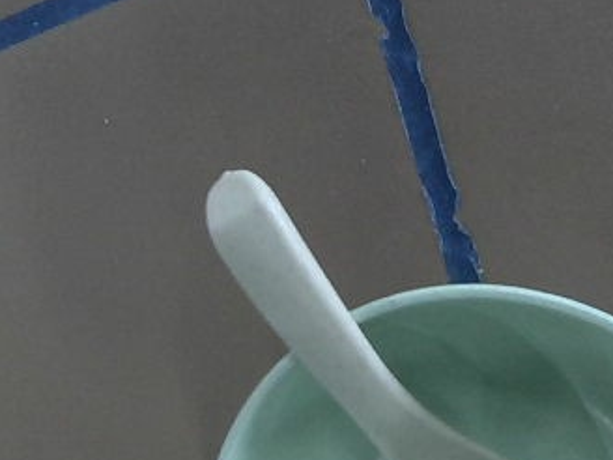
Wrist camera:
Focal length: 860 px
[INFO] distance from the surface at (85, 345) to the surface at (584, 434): 15.9 centimeters.
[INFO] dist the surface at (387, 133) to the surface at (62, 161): 11.0 centimeters.
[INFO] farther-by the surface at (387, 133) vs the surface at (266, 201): 3.8 centimeters.
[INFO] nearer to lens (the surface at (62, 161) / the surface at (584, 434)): The surface at (584, 434).
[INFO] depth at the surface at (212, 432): 27.3 centimeters.
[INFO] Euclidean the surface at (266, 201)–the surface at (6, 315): 13.1 centimeters.
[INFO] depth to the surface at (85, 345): 28.9 centimeters.
